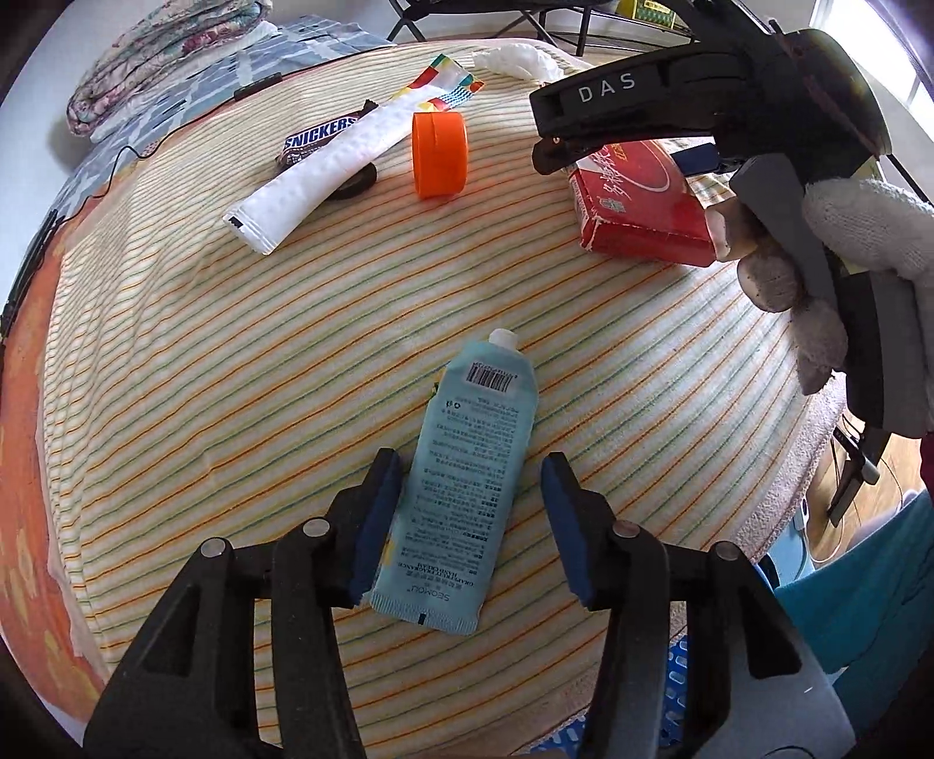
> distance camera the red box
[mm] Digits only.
136
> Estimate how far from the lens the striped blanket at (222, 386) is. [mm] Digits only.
127
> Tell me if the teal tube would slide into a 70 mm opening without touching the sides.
Yes.
